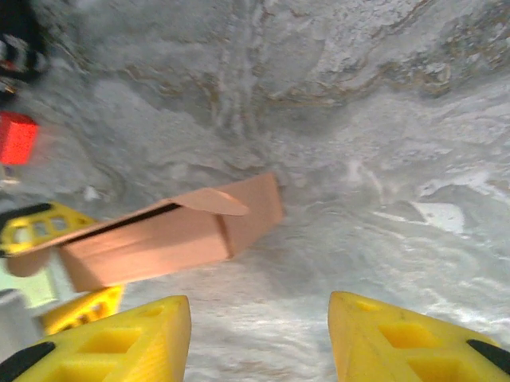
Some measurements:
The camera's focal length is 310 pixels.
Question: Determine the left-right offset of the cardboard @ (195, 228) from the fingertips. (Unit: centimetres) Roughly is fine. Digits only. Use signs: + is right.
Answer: -4

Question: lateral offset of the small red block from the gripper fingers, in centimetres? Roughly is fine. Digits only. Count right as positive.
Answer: -30

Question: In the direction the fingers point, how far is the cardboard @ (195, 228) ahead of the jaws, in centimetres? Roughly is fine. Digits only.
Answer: 9

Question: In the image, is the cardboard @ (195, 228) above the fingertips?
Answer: yes

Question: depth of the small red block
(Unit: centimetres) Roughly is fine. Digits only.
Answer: 38

